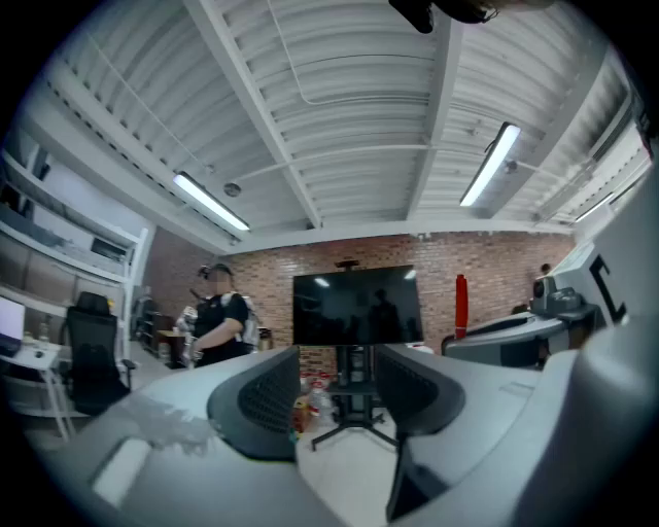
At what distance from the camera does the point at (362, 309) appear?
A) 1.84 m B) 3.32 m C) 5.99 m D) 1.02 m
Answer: A
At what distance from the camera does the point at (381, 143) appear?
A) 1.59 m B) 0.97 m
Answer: A
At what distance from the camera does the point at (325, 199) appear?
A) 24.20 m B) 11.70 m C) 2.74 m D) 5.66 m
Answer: C
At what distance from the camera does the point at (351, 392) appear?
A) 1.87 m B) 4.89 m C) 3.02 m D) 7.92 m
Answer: A
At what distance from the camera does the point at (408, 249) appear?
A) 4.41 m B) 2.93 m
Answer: B
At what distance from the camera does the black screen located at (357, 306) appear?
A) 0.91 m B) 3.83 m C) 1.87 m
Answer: C
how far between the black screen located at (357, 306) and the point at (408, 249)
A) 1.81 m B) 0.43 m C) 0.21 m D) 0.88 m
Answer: A
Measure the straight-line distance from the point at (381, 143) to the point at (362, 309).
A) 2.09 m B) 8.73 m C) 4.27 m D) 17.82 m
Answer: A
